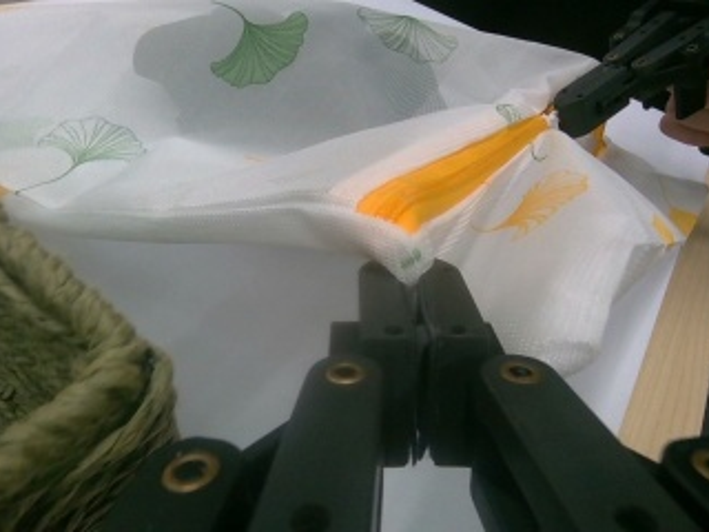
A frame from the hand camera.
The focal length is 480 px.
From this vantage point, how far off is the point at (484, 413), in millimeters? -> 69
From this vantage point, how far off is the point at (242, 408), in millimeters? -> 187
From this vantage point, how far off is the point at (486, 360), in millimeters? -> 79
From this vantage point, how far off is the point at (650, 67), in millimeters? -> 246
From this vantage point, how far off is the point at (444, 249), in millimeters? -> 155
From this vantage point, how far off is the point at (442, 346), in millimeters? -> 79
